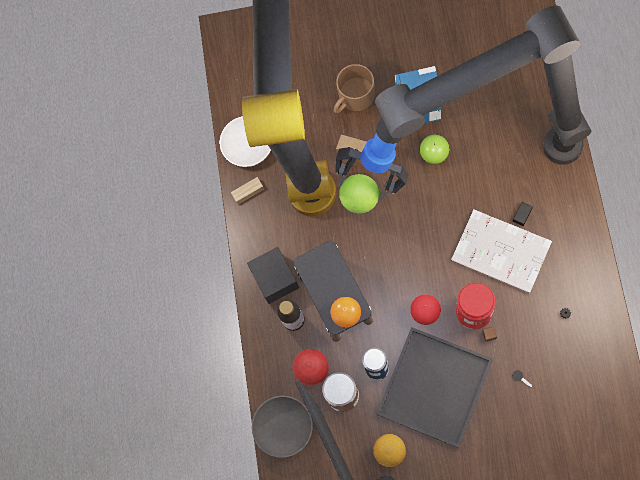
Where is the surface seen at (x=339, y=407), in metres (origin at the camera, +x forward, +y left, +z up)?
(2.418, -0.043, -0.369)

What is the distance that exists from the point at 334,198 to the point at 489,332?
48.4 centimetres

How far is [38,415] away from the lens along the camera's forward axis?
3379 millimetres

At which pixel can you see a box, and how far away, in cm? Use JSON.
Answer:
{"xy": [273, 275], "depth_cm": 253.3}

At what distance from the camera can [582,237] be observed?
255.1 cm

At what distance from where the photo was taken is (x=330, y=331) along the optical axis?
243.3 centimetres

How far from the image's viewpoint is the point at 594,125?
3454 mm

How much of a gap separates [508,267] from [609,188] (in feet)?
3.276

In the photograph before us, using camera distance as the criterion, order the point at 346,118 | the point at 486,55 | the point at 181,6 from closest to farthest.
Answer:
the point at 486,55 → the point at 346,118 → the point at 181,6

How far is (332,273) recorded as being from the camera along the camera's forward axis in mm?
2469

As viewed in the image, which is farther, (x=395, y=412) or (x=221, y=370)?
(x=221, y=370)

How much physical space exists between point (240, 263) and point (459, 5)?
0.847 m

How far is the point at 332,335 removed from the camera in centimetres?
246.9

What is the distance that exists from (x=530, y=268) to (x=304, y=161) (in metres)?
0.660

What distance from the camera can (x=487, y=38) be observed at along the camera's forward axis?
2.711 meters

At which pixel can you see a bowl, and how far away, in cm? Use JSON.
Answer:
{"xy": [239, 146], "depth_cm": 269.4}

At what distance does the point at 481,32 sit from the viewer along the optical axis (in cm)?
271.7

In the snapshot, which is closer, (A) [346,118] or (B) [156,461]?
(A) [346,118]

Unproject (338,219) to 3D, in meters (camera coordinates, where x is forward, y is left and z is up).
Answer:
(2.622, -0.044, 0.049)
